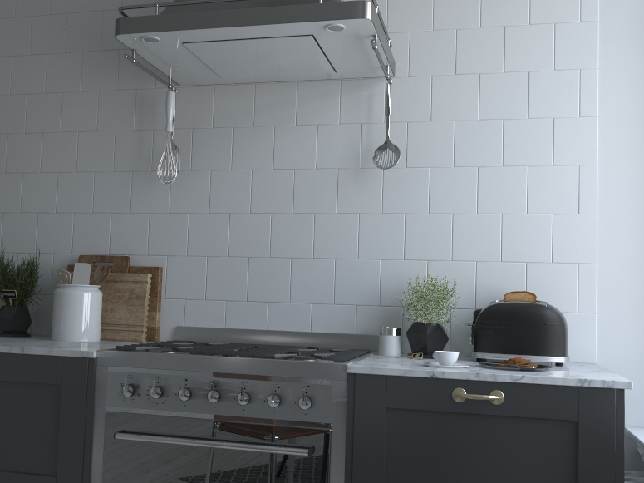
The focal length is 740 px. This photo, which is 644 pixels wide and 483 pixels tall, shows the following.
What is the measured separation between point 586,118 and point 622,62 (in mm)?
220

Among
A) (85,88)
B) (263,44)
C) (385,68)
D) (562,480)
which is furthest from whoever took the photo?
(85,88)

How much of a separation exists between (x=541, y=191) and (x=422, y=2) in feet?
2.67

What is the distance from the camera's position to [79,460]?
2.19m

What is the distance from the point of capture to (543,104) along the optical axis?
2.60 meters

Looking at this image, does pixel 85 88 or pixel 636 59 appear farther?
pixel 85 88

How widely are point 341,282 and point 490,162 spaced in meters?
0.68

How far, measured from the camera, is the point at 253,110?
9.27ft

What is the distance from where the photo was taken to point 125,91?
295 centimetres

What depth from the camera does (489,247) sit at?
259 cm

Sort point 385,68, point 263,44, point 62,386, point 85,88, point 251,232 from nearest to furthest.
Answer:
1. point 62,386
2. point 263,44
3. point 385,68
4. point 251,232
5. point 85,88

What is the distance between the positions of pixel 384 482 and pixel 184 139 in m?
1.54

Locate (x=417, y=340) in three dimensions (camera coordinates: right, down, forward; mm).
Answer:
(315, 326, 2440)

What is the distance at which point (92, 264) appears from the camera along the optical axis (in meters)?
2.87

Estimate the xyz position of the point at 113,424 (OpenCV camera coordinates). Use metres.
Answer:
(-0.63, 0.55, 2.18)

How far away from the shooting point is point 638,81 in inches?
99.9

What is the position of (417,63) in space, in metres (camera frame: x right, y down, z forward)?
(0.35, -0.65, 2.70)

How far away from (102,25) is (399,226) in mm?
1480

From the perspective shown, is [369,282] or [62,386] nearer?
[62,386]

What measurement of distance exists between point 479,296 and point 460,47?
0.89 metres

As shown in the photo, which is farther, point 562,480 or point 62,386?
point 62,386

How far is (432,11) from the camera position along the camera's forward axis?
2.71m

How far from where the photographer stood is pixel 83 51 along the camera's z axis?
3.01 metres
